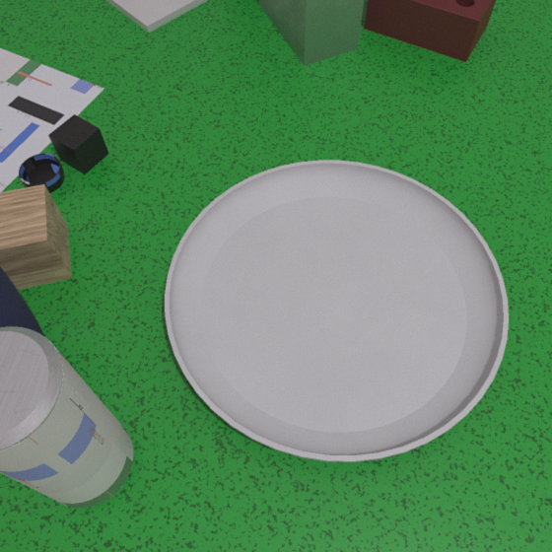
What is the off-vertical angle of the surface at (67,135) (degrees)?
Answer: 90°.
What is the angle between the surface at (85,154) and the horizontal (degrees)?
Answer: 90°.
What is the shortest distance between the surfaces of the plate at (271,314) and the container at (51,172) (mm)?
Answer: 123 mm.
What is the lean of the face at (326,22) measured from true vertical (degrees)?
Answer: 0°.
